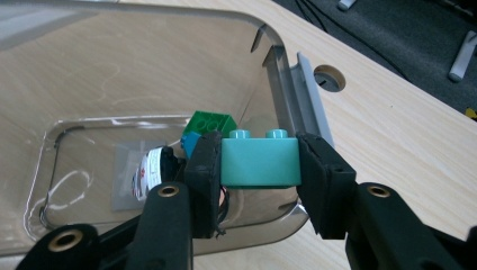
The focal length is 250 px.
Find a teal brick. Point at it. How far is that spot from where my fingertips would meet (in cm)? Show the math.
Where the fingertips would meet: pixel (257, 149), depth: about 11.2 cm
Teal brick: pixel (259, 162), depth: about 9.4 cm
Forward = object depth - fingertip depth = 9.4 - 11.2 = -1.8 cm
Right of the fingertips: about -0.1 cm
Down from the fingertips: about 0.4 cm
Straight-line distance = sqrt(forward^2 + right^2 + down^2) = sqrt((-1.8)^2 + (-0.1)^2 + 0.4^2) = 1.8 cm
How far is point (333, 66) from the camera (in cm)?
36.5
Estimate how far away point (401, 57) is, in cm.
140.4
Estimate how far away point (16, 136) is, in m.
0.239
